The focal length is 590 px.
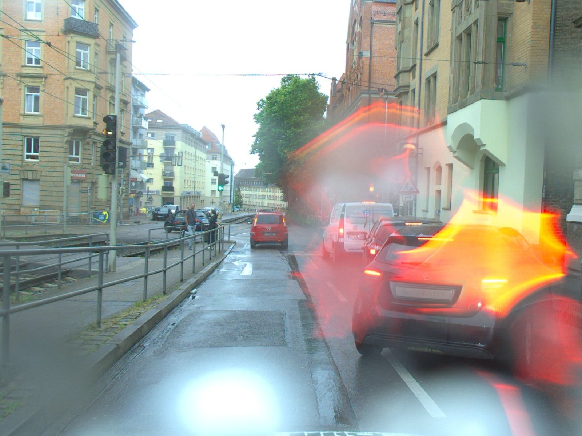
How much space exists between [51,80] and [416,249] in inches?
1892

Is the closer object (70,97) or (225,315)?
(225,315)

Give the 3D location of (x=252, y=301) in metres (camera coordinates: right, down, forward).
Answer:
(-0.66, 1.35, 10.00)

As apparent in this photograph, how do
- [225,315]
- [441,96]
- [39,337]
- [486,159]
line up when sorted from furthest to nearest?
[441,96] > [486,159] > [225,315] > [39,337]

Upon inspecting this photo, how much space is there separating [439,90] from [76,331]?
2211cm

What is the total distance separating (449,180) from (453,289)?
19310mm

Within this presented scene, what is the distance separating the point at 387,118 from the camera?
5422cm

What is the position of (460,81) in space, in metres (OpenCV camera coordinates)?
(5.85, -4.51, 20.11)

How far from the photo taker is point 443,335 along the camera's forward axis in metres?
5.44

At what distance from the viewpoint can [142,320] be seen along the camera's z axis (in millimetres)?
7298

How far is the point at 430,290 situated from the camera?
18.0 feet

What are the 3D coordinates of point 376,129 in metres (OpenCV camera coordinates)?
(7.93, -7.88, 54.27)

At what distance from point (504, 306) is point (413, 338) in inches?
35.0

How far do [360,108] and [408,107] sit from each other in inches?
942

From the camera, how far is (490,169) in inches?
785

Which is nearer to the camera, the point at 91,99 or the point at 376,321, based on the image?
the point at 376,321

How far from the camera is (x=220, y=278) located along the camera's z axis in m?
13.8

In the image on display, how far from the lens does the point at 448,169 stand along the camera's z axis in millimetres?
24053

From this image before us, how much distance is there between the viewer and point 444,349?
5.50 meters

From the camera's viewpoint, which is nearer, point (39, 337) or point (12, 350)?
point (12, 350)

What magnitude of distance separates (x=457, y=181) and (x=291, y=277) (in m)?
10.9

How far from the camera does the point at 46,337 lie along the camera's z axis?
5.89m

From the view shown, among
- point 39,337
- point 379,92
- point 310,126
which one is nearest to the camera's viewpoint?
point 39,337
